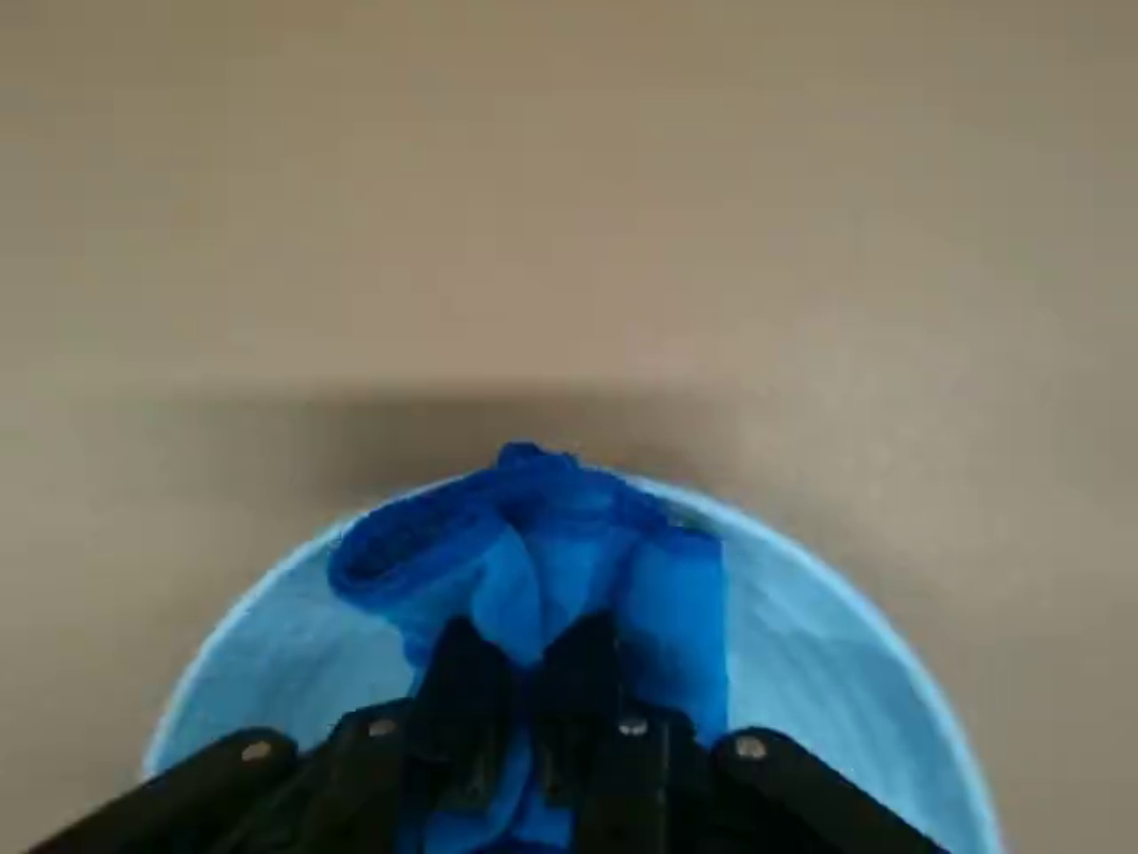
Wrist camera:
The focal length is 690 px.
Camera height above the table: 0.179 m
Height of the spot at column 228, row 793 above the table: 0.092 m
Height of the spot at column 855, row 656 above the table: 0.017 m
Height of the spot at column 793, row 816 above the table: 0.092 m
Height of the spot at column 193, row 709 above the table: 0.023 m
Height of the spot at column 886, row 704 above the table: 0.017 m
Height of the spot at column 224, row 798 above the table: 0.093 m
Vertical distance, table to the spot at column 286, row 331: 0.000 m
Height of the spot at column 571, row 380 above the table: 0.000 m
